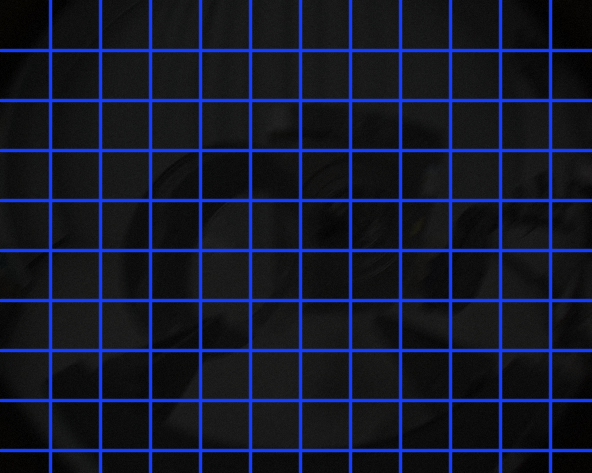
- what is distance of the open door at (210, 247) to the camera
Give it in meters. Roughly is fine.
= 0.21
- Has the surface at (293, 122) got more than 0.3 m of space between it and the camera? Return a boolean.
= true
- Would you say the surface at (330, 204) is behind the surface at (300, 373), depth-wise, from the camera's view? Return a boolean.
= true
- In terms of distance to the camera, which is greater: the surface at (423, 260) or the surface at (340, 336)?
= surface at (423, 260)
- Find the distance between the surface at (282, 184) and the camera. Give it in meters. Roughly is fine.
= 0.35
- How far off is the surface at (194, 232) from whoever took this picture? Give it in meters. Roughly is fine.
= 0.19
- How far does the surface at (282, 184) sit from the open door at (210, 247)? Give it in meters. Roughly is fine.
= 0.21
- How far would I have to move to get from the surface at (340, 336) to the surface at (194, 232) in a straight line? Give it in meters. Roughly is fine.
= 0.70
